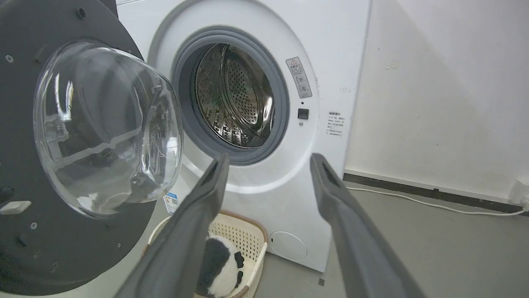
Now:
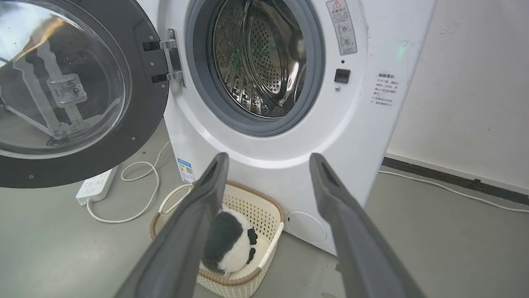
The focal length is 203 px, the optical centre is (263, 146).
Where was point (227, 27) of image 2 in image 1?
[207, 72]
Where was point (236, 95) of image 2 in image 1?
[217, 128]
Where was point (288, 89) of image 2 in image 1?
[265, 119]
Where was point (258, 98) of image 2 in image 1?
[237, 129]
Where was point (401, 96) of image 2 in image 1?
[348, 128]
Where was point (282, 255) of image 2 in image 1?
[269, 275]
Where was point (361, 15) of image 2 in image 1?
[311, 70]
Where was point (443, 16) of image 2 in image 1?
[386, 55]
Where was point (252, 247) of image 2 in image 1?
[239, 270]
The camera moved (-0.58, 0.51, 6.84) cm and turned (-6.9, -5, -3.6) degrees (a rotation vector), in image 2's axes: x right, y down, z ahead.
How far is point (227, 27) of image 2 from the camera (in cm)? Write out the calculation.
Same point in image 1: (207, 72)
Lens distortion: small
With the camera's turn undone = (207, 72) rotated by (6.9, 5, 3.6) degrees = (229, 42)
Parallax in y = 42 - 27 = 15 px
Pixels from centre = 42 - 146 = -104 px
Depth = (focal length * move down - pixels from centre * move ahead) / parallax = (203 * 0.51 - (-104) * 6.84) / 15 = (103.53 - (-711.36)) / 15 = 814.89 / 15 = 54.3 cm
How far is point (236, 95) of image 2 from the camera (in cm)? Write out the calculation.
Same point in image 1: (217, 128)
Lens distortion: small
With the camera's turn undone = (217, 128) rotated by (6.9, 5, 3.6) degrees = (237, 101)
Parallax in y = 101 - 95 = 6 px, too small to triangulate
Estimated depth: about 60.9 cm
